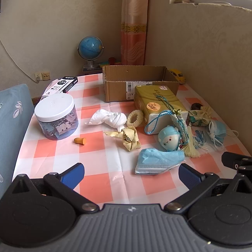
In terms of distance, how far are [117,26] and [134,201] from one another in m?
1.38

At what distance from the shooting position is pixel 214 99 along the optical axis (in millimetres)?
417

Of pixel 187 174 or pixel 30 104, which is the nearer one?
pixel 187 174

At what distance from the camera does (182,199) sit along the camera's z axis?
63mm

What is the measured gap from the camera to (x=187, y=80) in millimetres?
557

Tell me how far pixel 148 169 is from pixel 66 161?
0.532 ft

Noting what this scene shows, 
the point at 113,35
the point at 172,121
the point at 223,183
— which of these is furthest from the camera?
the point at 113,35

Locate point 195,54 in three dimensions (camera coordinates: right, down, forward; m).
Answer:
(0.267, -0.284, 0.470)

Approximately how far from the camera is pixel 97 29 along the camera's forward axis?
109.2cm

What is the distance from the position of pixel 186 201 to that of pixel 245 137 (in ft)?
1.28

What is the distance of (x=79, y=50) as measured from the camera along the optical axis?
1.06m

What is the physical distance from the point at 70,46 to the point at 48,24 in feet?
1.07

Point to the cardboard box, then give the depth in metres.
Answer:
(116,91), 0.401 metres

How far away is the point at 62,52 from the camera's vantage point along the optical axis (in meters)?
1.15

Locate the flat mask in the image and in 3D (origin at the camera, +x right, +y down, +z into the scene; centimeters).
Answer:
[157,161], at (5.5, 6.0, 23.9)

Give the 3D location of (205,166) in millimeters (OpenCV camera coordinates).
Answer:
(163, 83, 258)

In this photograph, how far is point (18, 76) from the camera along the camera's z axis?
1.12 meters

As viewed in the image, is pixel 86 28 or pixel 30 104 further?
pixel 86 28

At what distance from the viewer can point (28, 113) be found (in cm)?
80.8
